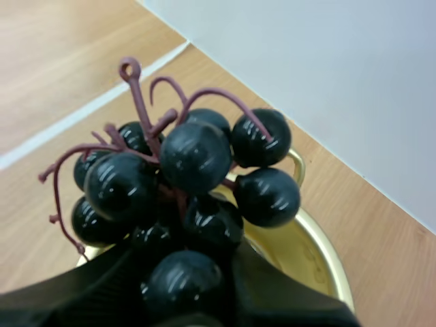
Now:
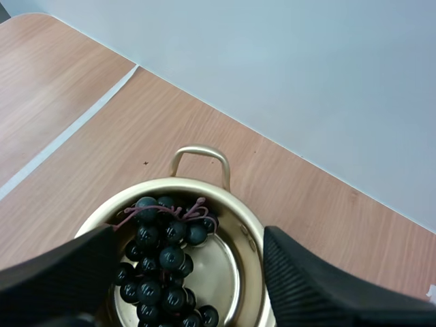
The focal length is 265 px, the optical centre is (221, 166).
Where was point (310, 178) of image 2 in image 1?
[372, 203]
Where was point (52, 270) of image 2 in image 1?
on the gripper
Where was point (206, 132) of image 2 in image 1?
hidden
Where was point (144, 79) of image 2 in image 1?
[194, 58]
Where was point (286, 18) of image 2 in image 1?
out of view
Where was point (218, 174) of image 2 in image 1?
hidden
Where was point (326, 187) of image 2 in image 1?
[389, 217]
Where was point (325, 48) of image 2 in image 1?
out of view
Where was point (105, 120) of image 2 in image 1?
[144, 95]
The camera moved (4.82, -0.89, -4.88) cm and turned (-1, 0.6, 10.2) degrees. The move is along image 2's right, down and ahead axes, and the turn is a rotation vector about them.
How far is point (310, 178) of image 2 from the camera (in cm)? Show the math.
Same point in image 1: (372, 203)
Lens distortion: small
With the camera's turn undone = (372, 203) rotated by (1, -0.6, -10.2) degrees = (372, 171)
Parallax in x = 372 - 310 = 62 px
Pixels from centre = 372 - 221 = 151 px
Depth = (focal length * move right - pixels from centre * move ahead) / parallax = (265 * 4.82 - 151 * (-4.88)) / 62 = (1277.3 - (-736.88)) / 62 = 2014.18 / 62 = 32.5 cm
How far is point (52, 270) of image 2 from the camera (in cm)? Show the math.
Same point in image 1: it moves with the camera, so can't triangulate
Estimated depth ≈ 7.4 cm
